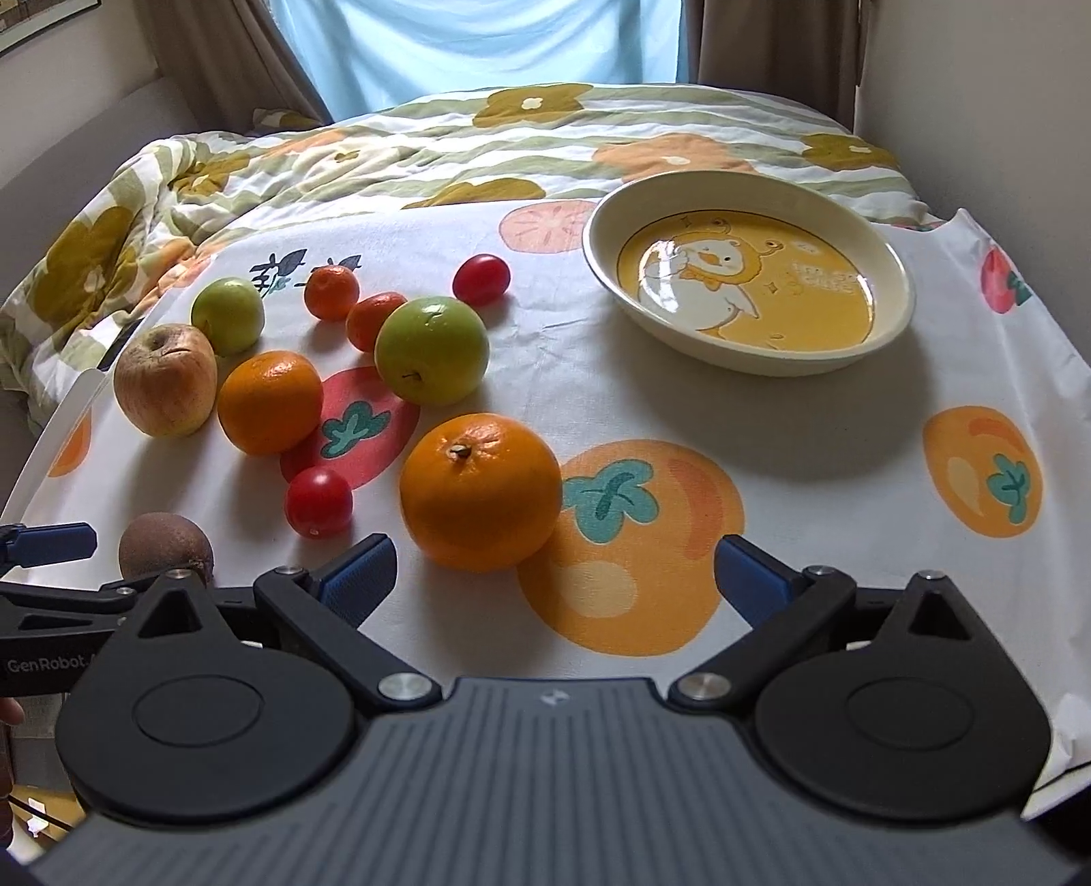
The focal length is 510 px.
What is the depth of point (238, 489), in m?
0.23
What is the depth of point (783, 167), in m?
0.78
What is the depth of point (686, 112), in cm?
93.0
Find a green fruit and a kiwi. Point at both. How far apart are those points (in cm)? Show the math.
Green fruit: at (434, 343), depth ≈ 22.0 cm
Kiwi: at (157, 542), depth ≈ 17.0 cm
Offset across the image ≈ 15.2 cm
Depth offset = 22.0 - 17.0 = 5.0 cm
Distance = √(offset across the image² + depth offset²) = √(15.2² + 5.0²) = 16.0 cm
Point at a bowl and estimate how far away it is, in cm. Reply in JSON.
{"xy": [748, 272], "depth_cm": 28.9}
